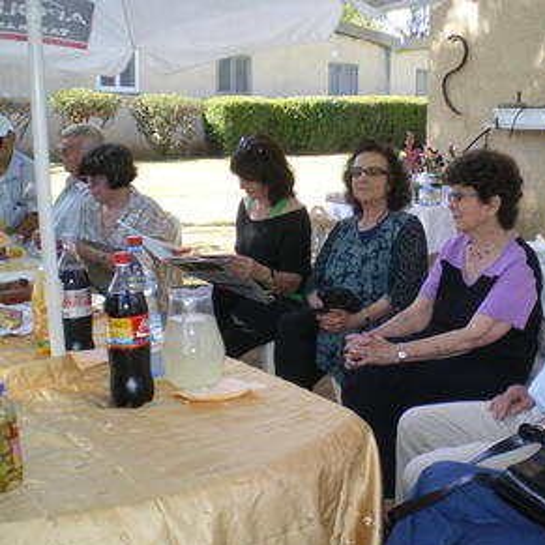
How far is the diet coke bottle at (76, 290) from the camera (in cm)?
213.4
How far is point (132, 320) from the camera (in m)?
1.718
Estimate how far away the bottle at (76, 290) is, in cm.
213.4
